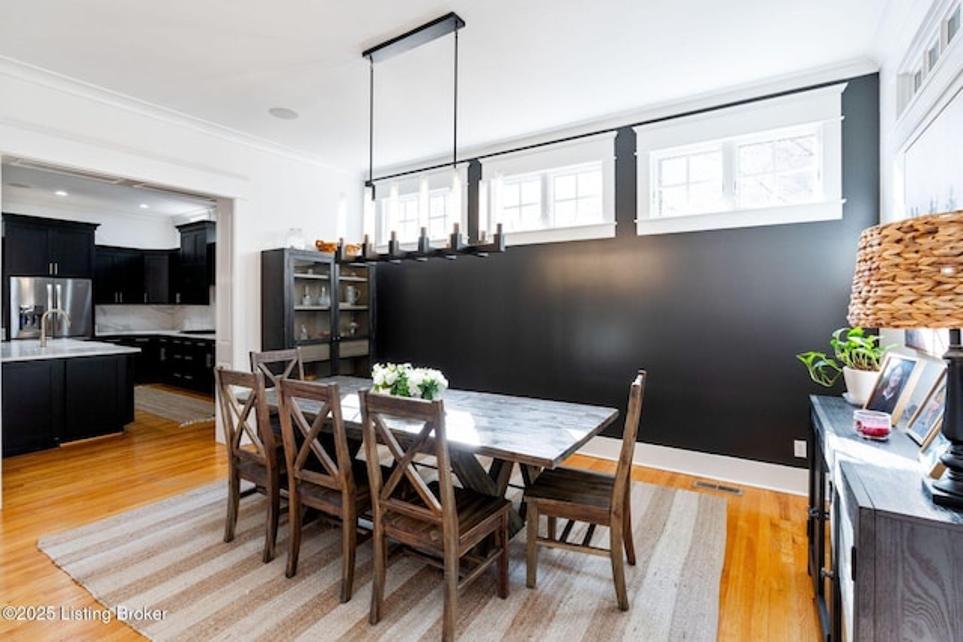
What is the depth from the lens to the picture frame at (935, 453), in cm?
139.4
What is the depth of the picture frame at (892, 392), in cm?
203.7
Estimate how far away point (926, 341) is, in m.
1.936
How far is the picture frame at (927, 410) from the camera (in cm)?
162.0
